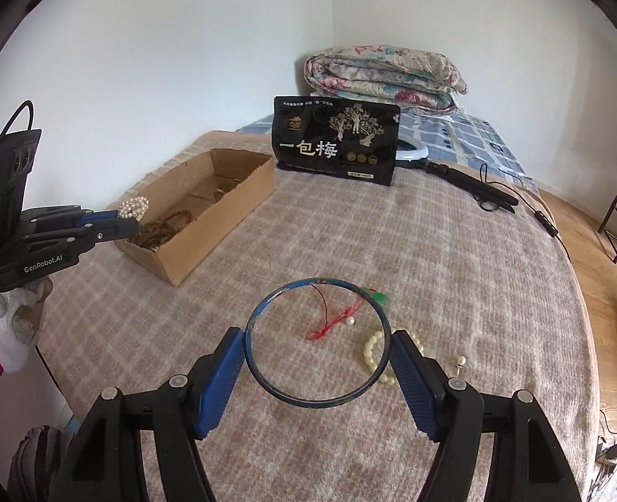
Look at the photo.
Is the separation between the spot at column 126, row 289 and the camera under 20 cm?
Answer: no
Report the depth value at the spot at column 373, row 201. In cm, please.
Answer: 40.2
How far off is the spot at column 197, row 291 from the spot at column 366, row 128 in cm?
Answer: 37.0
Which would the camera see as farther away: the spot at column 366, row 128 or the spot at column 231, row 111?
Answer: spot at column 231, row 111
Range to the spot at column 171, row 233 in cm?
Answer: 34.9
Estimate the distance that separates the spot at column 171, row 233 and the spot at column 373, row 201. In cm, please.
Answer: 32.3
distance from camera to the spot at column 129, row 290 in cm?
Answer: 28.9
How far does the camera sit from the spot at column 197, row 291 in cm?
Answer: 28.4
